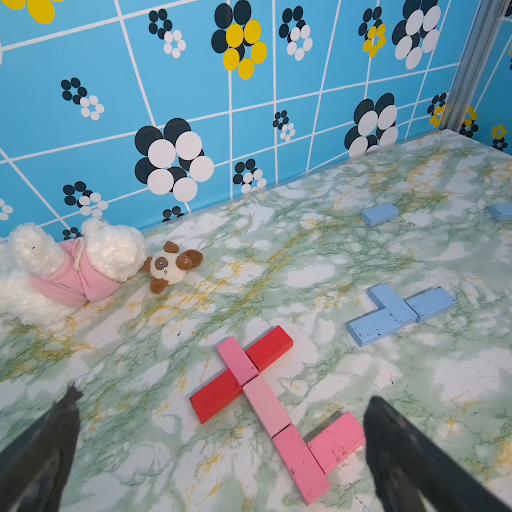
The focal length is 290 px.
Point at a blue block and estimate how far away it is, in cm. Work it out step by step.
Position in the image: (380, 213)
Opposite edges: (362, 220), (397, 208)
Apparent size = √((397 − 362)² + (220 − 208)²) = 37 px
Actual size ≈ 6.8 cm
Distance from the camera = focal length × actual size / apparent size = 290 × 6.8 / 37 = 53.3 cm
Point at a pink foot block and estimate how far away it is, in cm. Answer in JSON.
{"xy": [339, 438], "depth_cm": 31.5}
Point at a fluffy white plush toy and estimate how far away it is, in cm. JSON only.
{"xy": [37, 278], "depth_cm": 40.5}
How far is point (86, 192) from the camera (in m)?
0.582
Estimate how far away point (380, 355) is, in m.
0.383
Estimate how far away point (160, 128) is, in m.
0.563
